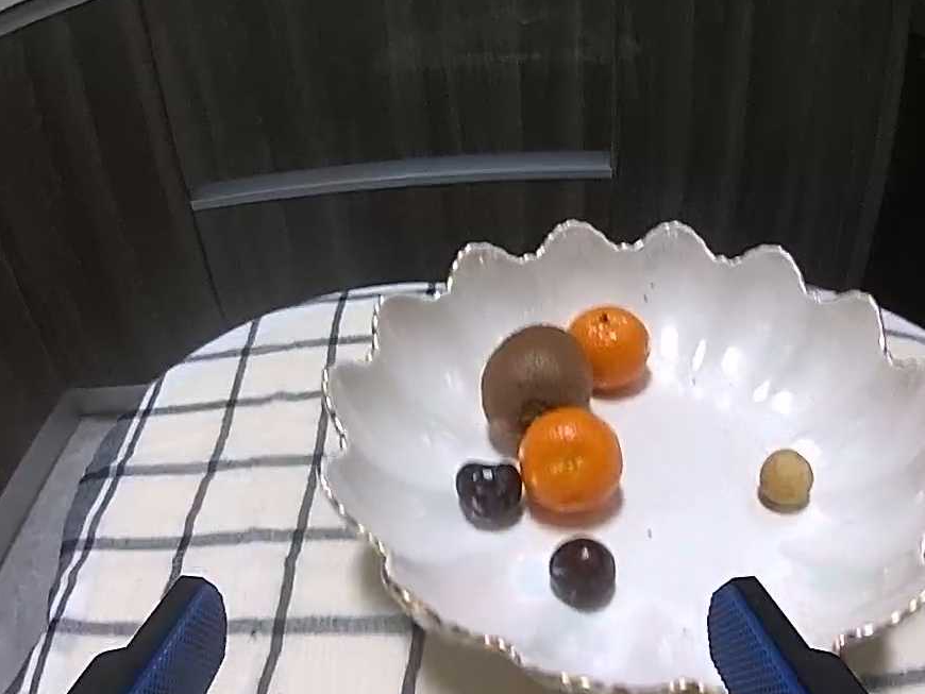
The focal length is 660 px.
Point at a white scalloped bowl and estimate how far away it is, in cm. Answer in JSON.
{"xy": [794, 364], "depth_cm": 32.8}
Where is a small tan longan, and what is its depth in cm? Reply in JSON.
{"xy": [786, 480], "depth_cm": 27.7}
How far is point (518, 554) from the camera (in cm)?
28.4
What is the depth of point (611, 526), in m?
0.290
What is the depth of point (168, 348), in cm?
101.3
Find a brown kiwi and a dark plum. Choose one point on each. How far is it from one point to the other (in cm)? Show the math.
Brown kiwi: at (534, 374), depth ≈ 30.3 cm
Dark plum: at (488, 493), depth ≈ 28.6 cm
Difference across the image ≈ 5.7 cm
Depth difference = 30.3 - 28.6 = 1.7 cm
Distance = √(difference across the image² + depth difference²) = √(5.7² + 1.7²) = 5.9 cm
